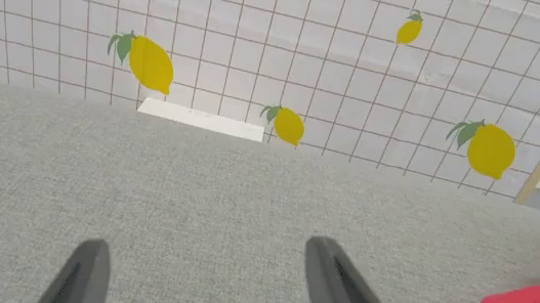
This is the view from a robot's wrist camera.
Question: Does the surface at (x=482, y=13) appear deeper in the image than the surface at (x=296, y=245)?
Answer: Yes.

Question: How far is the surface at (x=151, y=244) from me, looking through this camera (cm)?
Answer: 23.7

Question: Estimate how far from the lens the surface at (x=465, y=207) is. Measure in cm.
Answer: 37.2

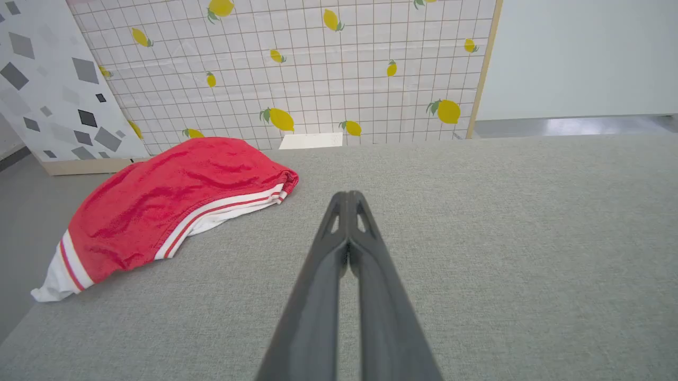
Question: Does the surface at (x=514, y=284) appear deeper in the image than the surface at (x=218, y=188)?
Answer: No.

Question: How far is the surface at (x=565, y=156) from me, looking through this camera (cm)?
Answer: 36.9

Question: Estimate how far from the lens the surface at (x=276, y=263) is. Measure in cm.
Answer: 25.1

